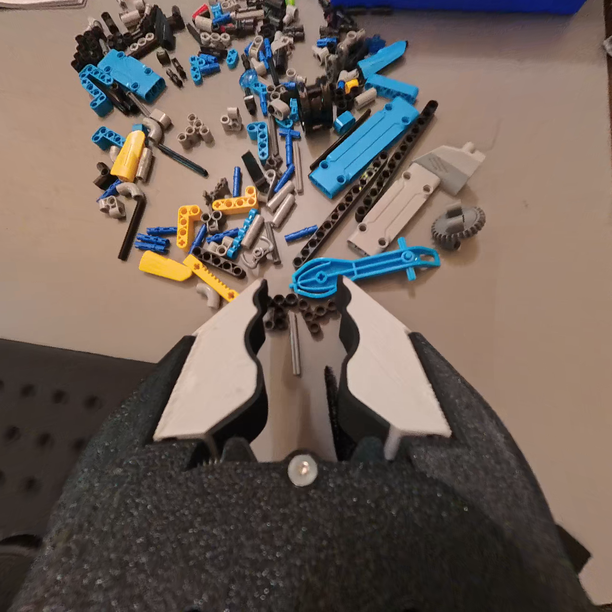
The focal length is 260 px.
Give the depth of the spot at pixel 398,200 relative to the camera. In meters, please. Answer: ~0.172 m
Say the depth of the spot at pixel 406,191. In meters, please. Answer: ~0.173 m
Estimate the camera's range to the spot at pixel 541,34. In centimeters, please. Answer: ~19.5 cm
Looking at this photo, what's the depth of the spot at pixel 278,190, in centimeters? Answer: ~18.2 cm
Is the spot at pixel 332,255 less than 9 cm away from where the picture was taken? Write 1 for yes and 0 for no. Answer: 0
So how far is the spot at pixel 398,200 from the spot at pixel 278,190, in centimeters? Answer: ~8.3 cm
